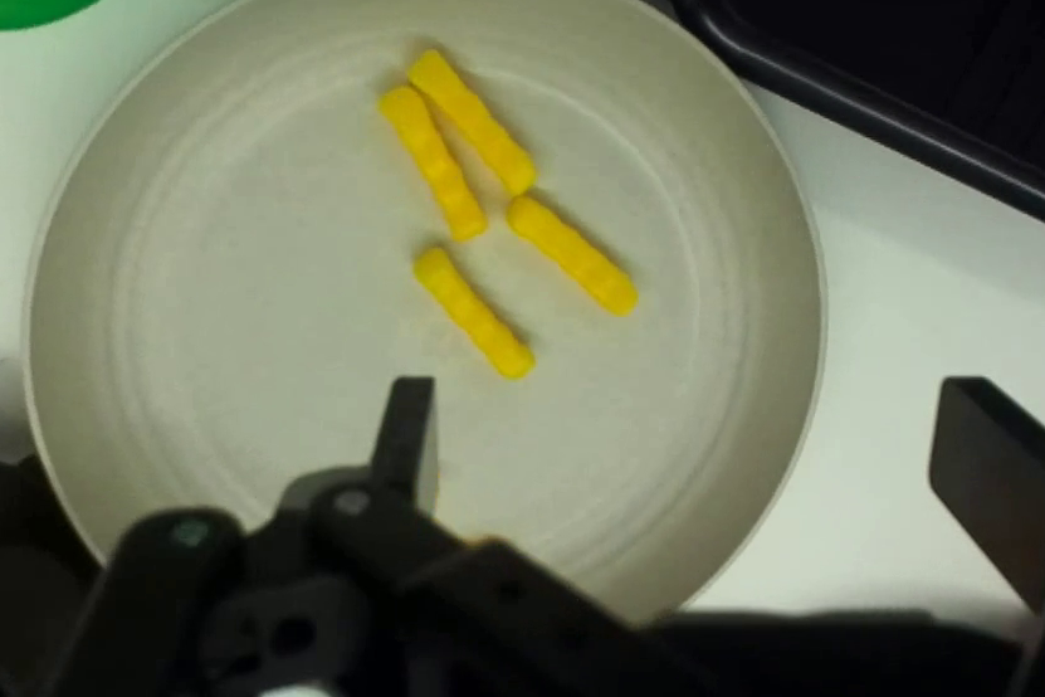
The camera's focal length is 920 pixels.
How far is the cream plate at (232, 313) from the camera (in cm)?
27.8
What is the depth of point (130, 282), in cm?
28.9
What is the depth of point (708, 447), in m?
0.327
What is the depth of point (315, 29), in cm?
27.1
